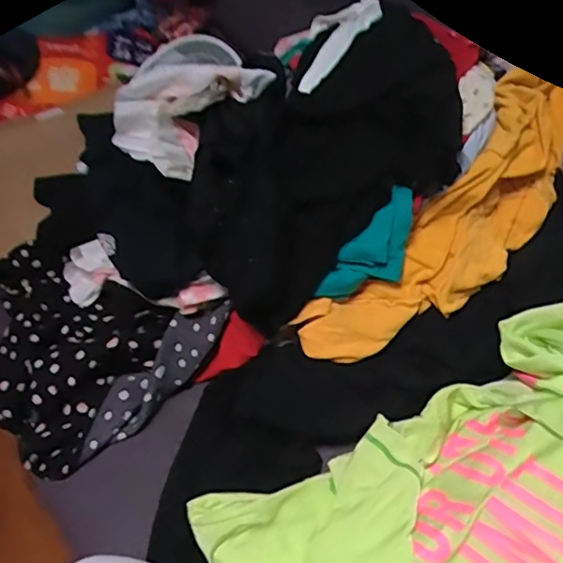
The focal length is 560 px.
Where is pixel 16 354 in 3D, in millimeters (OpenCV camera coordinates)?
(-337, 93, 712)

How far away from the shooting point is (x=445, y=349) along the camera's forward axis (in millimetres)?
695

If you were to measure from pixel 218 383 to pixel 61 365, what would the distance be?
0.19 meters

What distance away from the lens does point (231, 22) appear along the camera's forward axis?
1.24m

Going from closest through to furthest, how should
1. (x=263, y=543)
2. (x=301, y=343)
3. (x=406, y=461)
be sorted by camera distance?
1. (x=263, y=543)
2. (x=406, y=461)
3. (x=301, y=343)

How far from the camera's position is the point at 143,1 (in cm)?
123.2

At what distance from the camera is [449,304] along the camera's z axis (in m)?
0.70

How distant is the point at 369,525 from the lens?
55.8 cm

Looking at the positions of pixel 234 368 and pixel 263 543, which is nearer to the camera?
pixel 263 543

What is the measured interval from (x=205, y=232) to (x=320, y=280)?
151mm

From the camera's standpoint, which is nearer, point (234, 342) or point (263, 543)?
point (263, 543)

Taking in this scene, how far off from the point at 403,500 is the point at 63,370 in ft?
1.37

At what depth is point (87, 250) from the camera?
0.79 m

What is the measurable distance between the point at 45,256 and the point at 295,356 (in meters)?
0.46

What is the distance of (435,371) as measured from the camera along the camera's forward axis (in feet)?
2.27

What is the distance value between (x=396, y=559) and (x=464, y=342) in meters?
0.28

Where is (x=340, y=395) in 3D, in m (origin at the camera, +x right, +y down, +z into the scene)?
(0.071, 0.139, 0.680)

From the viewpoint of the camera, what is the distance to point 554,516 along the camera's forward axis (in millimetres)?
499

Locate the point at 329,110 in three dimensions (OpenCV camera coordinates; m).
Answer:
(0.057, -0.202, 0.659)

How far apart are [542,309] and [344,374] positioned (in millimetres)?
238

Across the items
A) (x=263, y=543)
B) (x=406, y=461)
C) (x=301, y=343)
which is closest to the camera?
(x=263, y=543)

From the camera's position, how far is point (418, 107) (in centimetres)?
64.4
